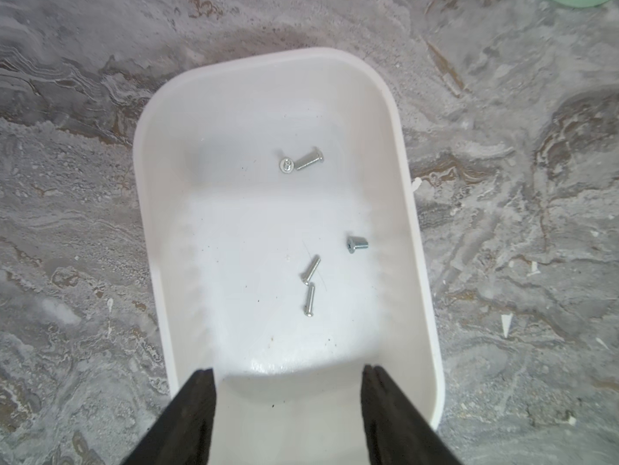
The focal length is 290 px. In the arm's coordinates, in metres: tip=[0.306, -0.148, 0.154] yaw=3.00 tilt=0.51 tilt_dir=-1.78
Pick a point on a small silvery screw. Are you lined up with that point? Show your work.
Small silvery screw: pixel (311, 286)
Where the gripper would land: (282, 286)
Gap right in the image ≈ 0.022 m
Gap up in the image ≈ 0.000 m
Image right, in the arm's axes = (cos(yaw), sin(yaw)) = (cos(3.00), sin(3.00)) = (-0.990, 0.141)
Image up, in the arm's axes = (-sin(yaw), cos(yaw)) = (-0.141, -0.990)
Move = gap right × image right + gap up × image up = 0.022 × (-0.990, 0.141) + 0.000 × (-0.141, -0.990) = (-0.022, 0.003) m
Goal = tip + move = (0.306, -0.148) + (-0.022, 0.003) = (0.284, -0.145) m
Length of the move = √((-0.022)² + 0.003²) = 0.022 m
Lined up (within 0.02 m)? 0.022 ≥ 0.02, so no
